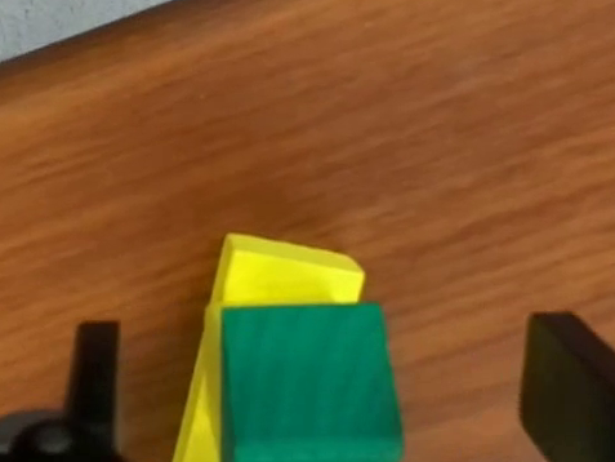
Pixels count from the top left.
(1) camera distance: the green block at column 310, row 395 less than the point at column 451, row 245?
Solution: Yes.
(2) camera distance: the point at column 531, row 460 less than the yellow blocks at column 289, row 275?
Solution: No.
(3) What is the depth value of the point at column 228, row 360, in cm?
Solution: Approx. 18.4 centimeters.
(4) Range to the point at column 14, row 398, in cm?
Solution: Approx. 21.6 centimeters.
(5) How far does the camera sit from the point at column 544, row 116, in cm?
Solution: Approx. 21.8 centimeters.
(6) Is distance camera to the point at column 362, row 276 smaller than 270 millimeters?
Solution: Yes.
